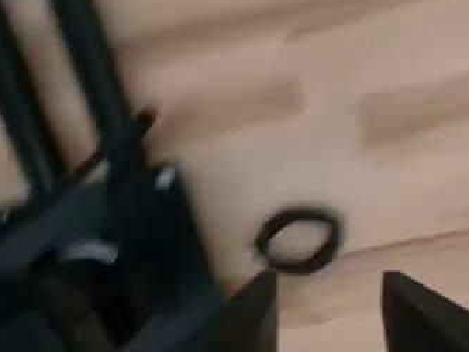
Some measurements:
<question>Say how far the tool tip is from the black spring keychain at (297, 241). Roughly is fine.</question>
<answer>Looks like 187mm.</answer>
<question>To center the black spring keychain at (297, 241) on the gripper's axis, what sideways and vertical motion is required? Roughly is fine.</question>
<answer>Go 6mm left and 62mm down.</answer>
